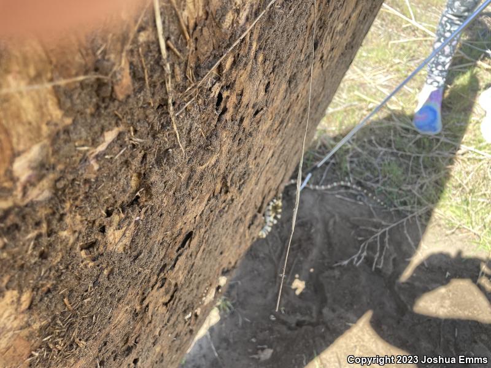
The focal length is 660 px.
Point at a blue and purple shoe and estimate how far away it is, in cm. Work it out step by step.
Location: (429, 114)
Edges: (423, 134), (438, 88)
Size in pixels = √((438 - 423)² + (134 - 88)²) = 48 px
Real size ≈ 20.5 cm
Depth = focal length · real size / size in pixels = 660 · 20.5 / 48 = 281.9 cm
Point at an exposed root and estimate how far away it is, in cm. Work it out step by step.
Location: (377, 237)
Edges: (334, 265), (429, 207)
Size in pixels = √((429 - 334)² + (265 - 207)²) = 111 px
Real size ≈ 42.0 cm
Depth = focal length · real size / size in pixels = 660 · 42.0 / 111 = 249.7 cm
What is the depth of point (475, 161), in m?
2.768
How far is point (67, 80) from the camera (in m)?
1.113
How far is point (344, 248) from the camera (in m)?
2.488
